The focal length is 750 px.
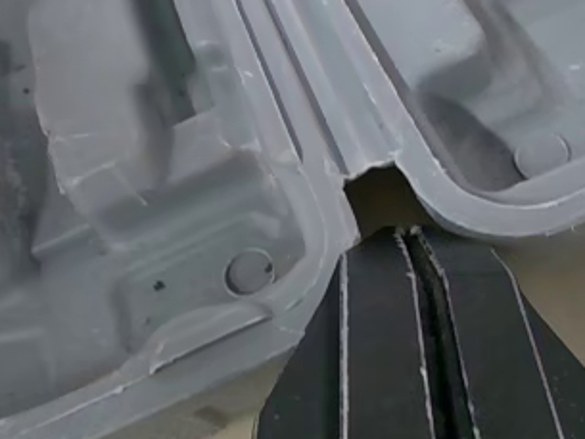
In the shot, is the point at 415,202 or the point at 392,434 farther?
the point at 415,202

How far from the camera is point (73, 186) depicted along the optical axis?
0.115 meters

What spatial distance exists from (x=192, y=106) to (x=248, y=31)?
15 mm

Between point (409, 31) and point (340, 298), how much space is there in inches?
1.87

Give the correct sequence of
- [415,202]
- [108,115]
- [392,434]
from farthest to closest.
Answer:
[108,115] > [415,202] > [392,434]

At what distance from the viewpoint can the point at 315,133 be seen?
0.102m

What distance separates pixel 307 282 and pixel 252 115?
3.0 centimetres

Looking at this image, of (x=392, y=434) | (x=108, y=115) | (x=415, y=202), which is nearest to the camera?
(x=392, y=434)

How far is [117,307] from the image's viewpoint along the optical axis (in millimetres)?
113

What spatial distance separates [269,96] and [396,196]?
2.3 cm

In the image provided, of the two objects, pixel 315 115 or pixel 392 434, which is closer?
pixel 392 434

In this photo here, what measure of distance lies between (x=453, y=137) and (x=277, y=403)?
0.168 ft

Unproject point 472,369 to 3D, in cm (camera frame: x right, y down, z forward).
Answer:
(1.6, 1.3, 6.6)

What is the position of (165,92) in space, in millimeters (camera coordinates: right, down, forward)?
(-20, -20, 122)

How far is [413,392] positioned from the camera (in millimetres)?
64

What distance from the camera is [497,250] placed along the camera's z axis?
9.0 centimetres

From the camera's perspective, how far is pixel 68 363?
0.113 metres

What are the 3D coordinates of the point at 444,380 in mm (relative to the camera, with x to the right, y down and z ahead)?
(14, 14, 67)

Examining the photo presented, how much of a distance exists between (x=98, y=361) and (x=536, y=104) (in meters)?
0.074

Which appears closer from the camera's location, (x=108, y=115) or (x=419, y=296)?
(x=419, y=296)

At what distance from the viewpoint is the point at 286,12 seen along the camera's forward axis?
11.6cm

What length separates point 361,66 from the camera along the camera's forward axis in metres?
0.106

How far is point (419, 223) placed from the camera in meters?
0.101
